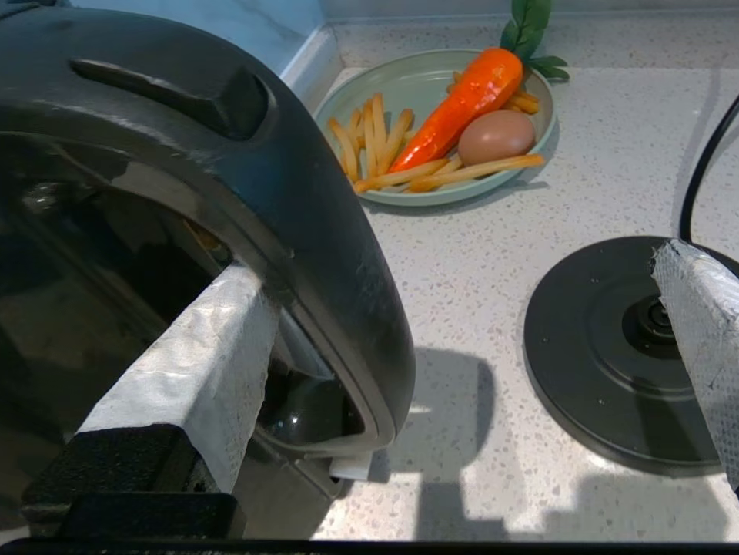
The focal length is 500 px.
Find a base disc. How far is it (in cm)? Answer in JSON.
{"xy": [610, 380], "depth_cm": 24.8}
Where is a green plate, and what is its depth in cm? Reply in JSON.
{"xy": [412, 79], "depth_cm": 45.4}
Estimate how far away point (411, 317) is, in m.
0.312
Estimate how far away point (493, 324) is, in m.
0.299
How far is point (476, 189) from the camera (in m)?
0.341
